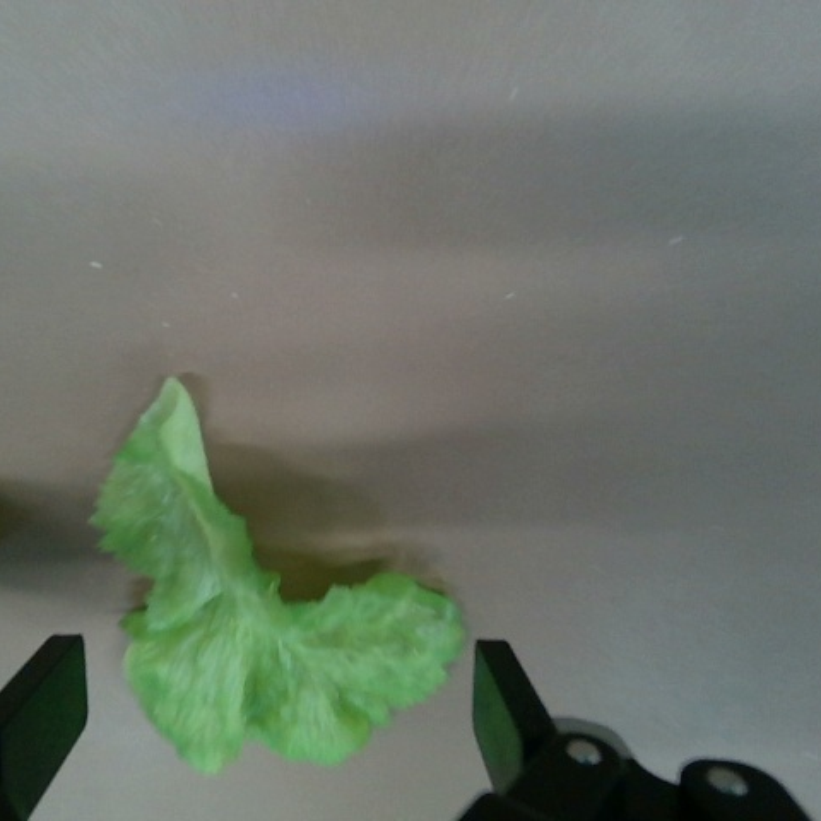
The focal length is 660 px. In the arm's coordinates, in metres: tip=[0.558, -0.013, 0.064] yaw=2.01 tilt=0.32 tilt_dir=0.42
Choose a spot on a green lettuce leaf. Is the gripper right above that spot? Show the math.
Green lettuce leaf: pixel (231, 666)
Spot straight below the gripper: (296, 504)
Error right in the image: about -0.024 m
Error up in the image: about -0.059 m
Image right, in the arm's axes = (cos(yaw), sin(yaw)) = (cos(2.01), sin(2.01)) = (-0.425, 0.905)
Image up, in the arm's axes = (-sin(yaw), cos(yaw)) = (-0.905, -0.425)
Move = error right * image right + error up * image up = -0.024 * (-0.425, 0.905) + (-0.059) * (-0.905, -0.425) = (0.064, 0.003) m
Goal = tip + move = (0.558, -0.013) + (0.064, 0.003) = (0.622, -0.010) m
Length of the move = sqrt(0.064^2 + 0.003^2) = 0.064 m
Lined up (within 0.02 m)? 0.064 >= 0.02, so no
